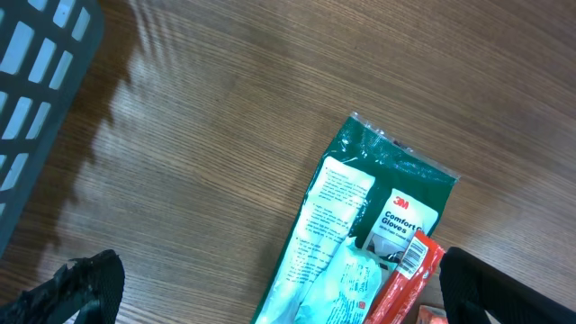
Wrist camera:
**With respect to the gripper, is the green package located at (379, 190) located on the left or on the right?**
Right.

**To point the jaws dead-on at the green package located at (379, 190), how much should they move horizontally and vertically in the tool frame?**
Right: 0.084 metres, down: 0.071 metres.

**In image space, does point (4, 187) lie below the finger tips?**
Nope.

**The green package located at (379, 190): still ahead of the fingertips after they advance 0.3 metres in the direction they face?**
Nope.

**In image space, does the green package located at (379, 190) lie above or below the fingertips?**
Above.

